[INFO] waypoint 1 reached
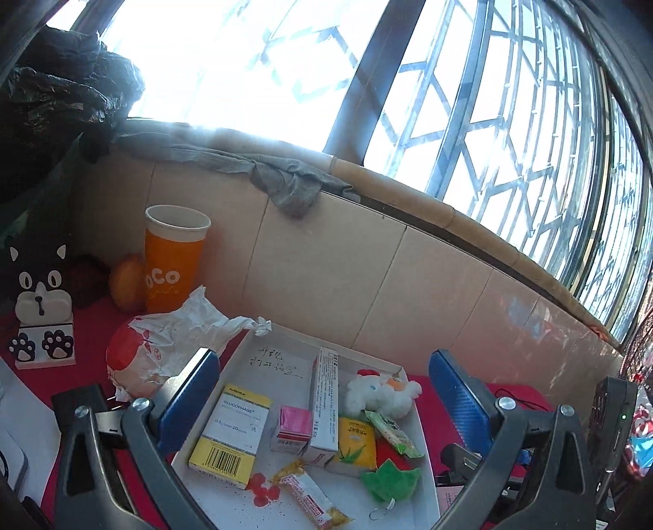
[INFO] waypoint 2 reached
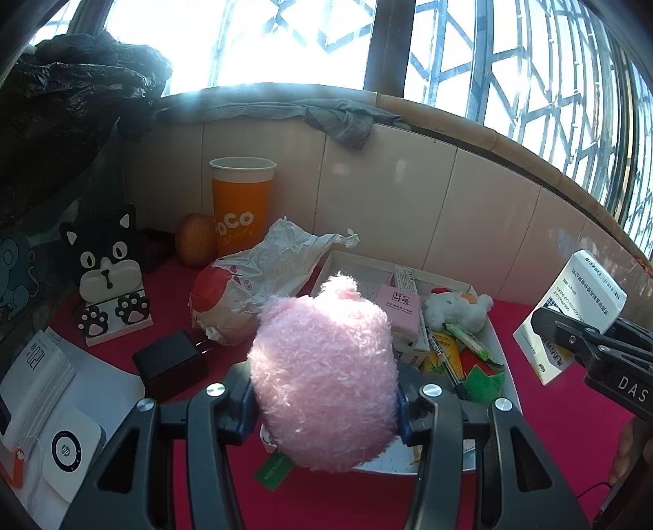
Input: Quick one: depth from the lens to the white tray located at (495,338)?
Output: 27.3 cm
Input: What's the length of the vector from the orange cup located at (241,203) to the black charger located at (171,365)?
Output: 19.9 cm
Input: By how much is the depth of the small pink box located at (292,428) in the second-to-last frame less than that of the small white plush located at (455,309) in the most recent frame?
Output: 10.2 cm
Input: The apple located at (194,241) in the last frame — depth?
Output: 32.9 cm
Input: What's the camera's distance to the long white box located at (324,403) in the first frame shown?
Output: 25.7 cm
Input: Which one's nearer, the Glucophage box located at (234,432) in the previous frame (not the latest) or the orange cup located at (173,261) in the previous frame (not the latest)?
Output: The Glucophage box
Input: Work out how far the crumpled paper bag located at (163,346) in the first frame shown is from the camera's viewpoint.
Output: 19.2 cm
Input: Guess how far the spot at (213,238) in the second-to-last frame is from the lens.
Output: 34.0 cm
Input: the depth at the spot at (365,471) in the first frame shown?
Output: 20.3 cm
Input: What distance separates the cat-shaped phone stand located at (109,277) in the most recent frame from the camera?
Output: 24.1 cm
